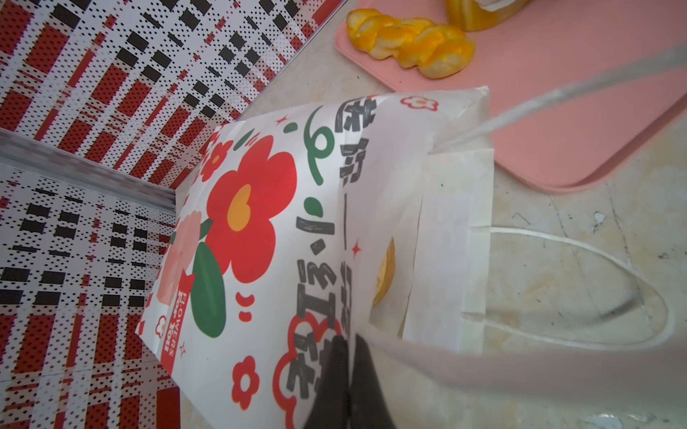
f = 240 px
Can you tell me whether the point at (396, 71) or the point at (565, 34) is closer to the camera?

The closer one is the point at (565, 34).

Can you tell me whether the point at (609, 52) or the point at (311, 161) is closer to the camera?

The closer one is the point at (311, 161).

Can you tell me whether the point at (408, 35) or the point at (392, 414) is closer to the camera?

The closer one is the point at (392, 414).

